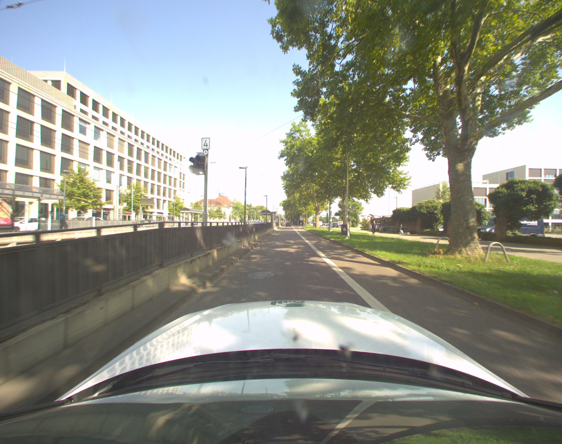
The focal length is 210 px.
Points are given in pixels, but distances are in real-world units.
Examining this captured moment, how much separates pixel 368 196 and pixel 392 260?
2044 centimetres

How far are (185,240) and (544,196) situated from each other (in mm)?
21471

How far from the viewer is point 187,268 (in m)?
5.24

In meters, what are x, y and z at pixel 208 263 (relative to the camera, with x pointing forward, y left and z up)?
(6.64, 2.40, -1.33)

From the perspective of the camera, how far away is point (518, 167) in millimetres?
69076

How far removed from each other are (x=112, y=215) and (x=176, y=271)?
166ft

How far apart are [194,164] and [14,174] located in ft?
124

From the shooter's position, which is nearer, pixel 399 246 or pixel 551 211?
pixel 399 246

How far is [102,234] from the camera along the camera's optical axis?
15208 millimetres

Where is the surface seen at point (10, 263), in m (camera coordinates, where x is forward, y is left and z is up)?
(4.12, 5.37, -0.83)

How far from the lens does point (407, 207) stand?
91.5ft

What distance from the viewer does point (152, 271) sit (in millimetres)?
4021

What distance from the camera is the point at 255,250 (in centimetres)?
1163

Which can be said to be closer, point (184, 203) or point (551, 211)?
point (551, 211)

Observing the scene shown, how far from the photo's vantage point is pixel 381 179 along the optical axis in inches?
797

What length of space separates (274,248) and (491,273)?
365 inches

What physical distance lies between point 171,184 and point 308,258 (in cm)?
6784

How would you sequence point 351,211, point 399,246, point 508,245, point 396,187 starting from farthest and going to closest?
point 351,211 > point 396,187 > point 508,245 > point 399,246

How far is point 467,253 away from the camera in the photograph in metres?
7.61

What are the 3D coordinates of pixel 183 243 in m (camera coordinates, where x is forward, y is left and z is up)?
(5.36, 2.58, -0.57)

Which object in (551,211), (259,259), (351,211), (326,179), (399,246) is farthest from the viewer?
(351,211)

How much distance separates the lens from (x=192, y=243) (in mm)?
5772

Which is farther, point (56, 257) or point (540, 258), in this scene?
point (540, 258)
